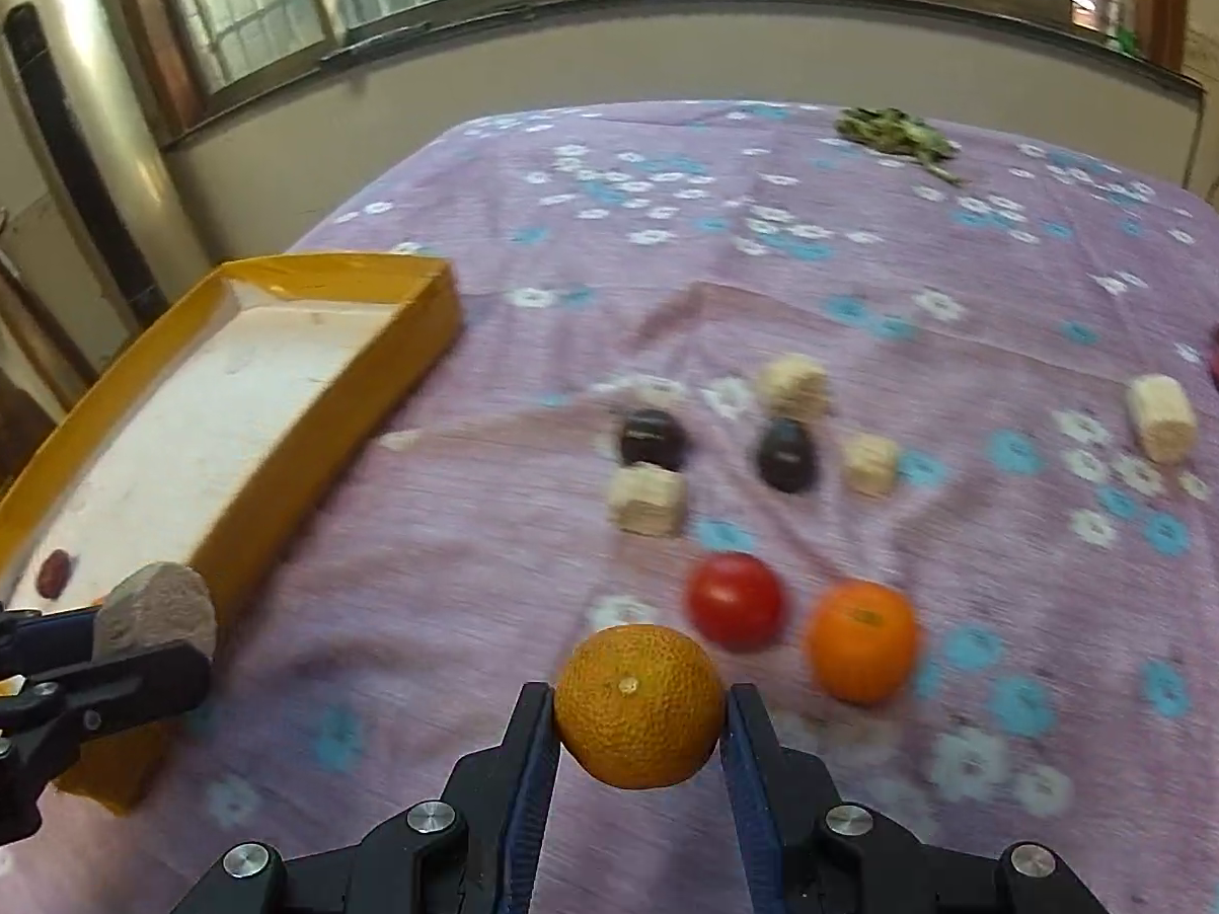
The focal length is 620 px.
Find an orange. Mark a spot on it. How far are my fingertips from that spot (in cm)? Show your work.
Where the fingertips would meet: pixel (637, 711), depth ≈ 12.9 cm
Orange: pixel (639, 711), depth ≈ 10.1 cm
Ahead = object depth - fingertip depth = 10.1 - 12.9 = -2.8 cm
Right of the fingertips ≈ 0.0 cm
Down from the fingertips ≈ -0.8 cm
Total distance = sqrt(ahead^2 + right^2 + down^2) = sqrt((-2.8)^2 + 0.0^2 + (-0.8)^2) = 2.9 cm
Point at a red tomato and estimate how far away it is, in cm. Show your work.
Location: (736, 597)
Opposite edges: (735, 553), (735, 652)
Apparent size = 652 - 553 = 99 px
Actual size ≈ 2.9 cm
Distance = focal length * actual size / apparent size = 620 * 2.9 / 99 = 18.2 cm
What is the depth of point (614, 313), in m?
0.303
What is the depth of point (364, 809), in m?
0.171
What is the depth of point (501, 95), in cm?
111.5
